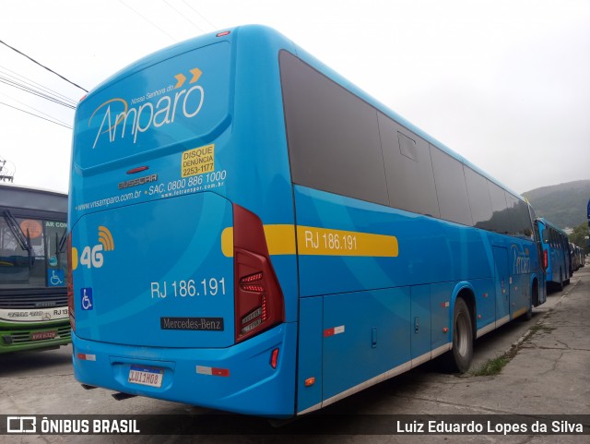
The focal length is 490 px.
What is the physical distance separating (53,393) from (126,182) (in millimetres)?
3681

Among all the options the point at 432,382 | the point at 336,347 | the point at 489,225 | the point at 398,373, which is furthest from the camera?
the point at 489,225

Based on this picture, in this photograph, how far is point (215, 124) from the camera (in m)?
3.60

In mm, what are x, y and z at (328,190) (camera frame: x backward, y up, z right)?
(-3916, 252, 271)

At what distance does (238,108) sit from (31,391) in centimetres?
522

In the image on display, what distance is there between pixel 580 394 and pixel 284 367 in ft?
13.3

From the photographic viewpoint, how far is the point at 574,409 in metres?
4.93

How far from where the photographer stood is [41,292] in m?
8.37

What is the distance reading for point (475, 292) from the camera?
24.0 feet

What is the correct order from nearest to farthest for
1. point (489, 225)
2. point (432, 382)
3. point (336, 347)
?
point (336, 347) < point (432, 382) < point (489, 225)

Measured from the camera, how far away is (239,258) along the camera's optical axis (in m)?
3.33

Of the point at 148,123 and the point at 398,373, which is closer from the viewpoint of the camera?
the point at 148,123

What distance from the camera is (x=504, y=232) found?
31.6ft

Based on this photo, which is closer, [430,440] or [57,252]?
[430,440]

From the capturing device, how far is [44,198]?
28.3 ft

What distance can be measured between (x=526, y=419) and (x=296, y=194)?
325cm

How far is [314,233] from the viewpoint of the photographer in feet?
11.9

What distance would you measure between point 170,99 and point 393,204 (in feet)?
7.84

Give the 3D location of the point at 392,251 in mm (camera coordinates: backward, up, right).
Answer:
(-4727, -287, 945)

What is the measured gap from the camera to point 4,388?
22.2 ft

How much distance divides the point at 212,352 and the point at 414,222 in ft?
9.46

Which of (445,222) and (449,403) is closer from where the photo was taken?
(449,403)

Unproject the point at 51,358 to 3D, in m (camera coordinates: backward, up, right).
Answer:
(-9.65, -2.71, -4.84)
